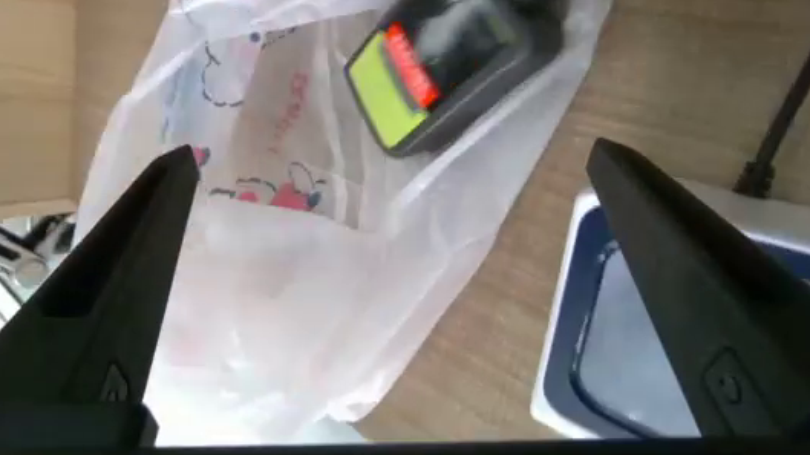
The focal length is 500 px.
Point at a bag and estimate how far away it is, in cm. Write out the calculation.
Pixel: (340, 235)
Edges: (129, 92), (493, 238)
Size in pixels = sqrt((493 - 129)**2 + (238 - 92)**2) = 392 px
True size ~ 21.1 cm
Distance = focal length * true size / size in pixels = 500 * 21.1 / 392 = 26.9 cm
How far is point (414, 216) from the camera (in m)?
0.239
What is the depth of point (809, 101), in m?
0.175
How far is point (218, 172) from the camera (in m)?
0.316
